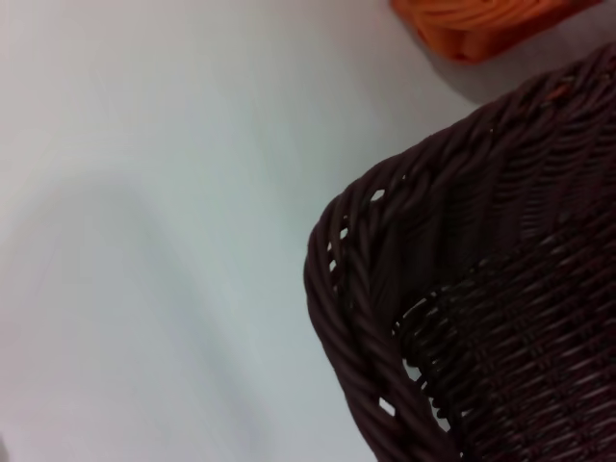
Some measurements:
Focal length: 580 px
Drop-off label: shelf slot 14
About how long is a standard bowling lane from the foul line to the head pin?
It is 60 feet long, or about 18.3 metres.
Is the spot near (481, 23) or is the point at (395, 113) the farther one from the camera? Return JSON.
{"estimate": "point at (395, 113)"}
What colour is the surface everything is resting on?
The surface is white.
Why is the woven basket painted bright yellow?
It isn't yellow; it's dark brown.
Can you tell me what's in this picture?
A dark woven basket sits on a pale surface, with part of a bright orange item near the top edge.
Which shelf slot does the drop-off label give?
Shelf slot 14.
